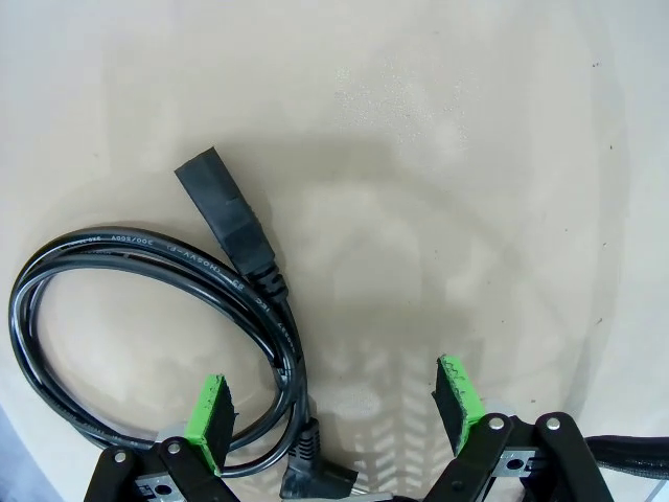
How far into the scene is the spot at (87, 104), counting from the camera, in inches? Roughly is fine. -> 5
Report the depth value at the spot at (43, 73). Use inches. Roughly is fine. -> 4
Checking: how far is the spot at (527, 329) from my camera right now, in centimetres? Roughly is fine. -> 16
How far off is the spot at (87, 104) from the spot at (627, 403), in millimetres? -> 349
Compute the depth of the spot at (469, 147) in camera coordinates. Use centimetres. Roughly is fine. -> 13
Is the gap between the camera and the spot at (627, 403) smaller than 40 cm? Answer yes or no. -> yes
